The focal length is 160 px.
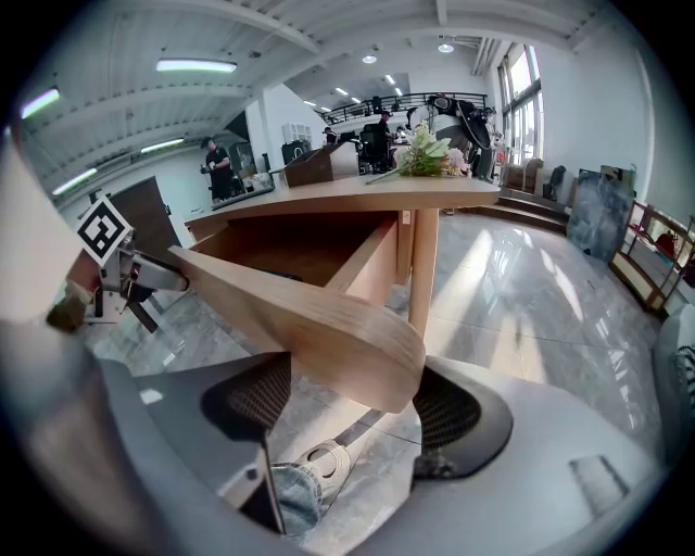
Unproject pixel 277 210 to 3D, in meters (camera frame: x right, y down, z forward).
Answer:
(-0.086, -0.076, 0.175)

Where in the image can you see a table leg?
[425, 272]

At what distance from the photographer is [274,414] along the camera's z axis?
6.8 cm

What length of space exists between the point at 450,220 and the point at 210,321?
6.153 ft

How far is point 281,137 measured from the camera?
9.703 feet

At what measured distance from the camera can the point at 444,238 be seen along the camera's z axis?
103.6 centimetres

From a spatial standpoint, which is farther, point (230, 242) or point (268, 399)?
point (230, 242)

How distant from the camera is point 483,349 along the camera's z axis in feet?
1.303

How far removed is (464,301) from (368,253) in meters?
0.641

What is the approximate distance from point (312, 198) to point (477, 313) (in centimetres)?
65.8

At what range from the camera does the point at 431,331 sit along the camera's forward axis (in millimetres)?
488

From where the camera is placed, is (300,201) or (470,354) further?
(470,354)

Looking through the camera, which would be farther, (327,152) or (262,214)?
(327,152)

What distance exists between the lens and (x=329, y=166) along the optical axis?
0.399 metres

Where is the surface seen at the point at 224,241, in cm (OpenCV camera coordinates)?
(-25.7, -6.8, 28.1)

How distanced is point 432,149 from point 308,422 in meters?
0.681

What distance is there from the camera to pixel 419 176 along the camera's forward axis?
311 millimetres

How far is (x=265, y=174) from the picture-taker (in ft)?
9.615
